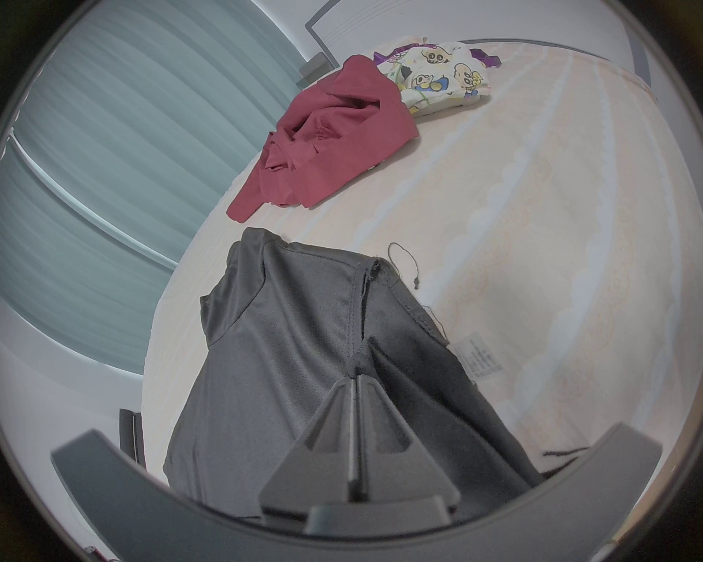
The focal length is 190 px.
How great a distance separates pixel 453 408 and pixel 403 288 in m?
0.074

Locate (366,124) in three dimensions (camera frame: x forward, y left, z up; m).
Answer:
(0.150, -0.015, 0.151)

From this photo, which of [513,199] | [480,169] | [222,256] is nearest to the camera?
[513,199]

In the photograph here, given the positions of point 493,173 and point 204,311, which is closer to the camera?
point 493,173

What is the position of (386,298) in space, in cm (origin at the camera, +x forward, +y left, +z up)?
(11.8, -2.2, -1.1)

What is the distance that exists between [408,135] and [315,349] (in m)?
0.212

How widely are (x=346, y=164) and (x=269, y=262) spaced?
12.6 cm

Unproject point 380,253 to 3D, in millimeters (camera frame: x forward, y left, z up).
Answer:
(142, -22, 22)

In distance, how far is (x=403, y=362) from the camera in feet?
0.322

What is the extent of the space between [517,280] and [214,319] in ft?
1.060

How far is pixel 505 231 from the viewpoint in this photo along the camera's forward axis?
0.098 m

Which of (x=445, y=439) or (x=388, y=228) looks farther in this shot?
(x=388, y=228)

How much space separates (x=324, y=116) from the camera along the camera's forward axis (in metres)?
0.200

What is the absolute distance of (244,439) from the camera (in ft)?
0.419

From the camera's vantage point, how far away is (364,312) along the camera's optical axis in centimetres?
12.3

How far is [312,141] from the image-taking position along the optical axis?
22.9cm

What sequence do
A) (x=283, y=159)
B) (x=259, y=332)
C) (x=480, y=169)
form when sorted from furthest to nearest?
1. (x=283, y=159)
2. (x=259, y=332)
3. (x=480, y=169)

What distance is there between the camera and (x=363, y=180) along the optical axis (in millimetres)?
193

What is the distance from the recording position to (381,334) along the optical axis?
11.1 cm

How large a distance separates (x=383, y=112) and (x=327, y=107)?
11.4cm

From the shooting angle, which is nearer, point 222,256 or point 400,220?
point 400,220

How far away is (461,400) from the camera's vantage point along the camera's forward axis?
0.075 metres

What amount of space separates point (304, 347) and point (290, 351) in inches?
0.59
